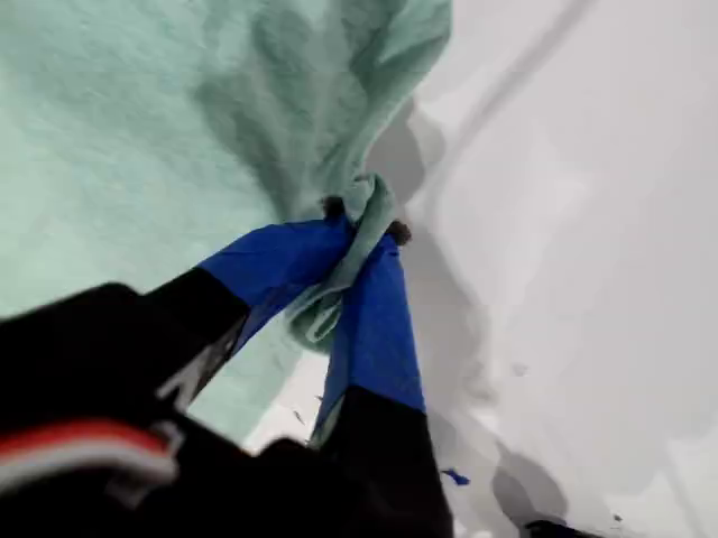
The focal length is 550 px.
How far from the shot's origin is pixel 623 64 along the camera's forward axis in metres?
0.157

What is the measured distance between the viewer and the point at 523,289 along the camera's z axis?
208 millimetres

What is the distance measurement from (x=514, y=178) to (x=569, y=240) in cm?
3.0

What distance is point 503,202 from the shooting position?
191 mm

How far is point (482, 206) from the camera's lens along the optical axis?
0.635 ft

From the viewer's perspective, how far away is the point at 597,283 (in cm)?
19.7

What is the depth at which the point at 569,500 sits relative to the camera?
263mm

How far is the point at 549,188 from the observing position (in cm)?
18.4

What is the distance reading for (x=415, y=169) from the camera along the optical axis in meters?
0.192

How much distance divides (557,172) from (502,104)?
0.029 m

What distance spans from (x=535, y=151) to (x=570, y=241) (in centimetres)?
3.6

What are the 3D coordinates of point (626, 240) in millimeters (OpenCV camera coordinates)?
(91, -10, 185)

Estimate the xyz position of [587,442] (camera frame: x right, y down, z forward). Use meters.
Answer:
(0.100, 0.075, 0.240)

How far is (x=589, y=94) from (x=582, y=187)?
3.0cm

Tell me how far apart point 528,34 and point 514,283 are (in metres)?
0.088

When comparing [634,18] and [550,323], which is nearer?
[634,18]

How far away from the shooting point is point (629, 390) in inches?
8.58

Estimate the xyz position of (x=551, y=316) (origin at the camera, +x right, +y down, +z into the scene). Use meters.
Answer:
(0.075, 0.018, 0.211)

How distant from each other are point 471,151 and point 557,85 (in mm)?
32
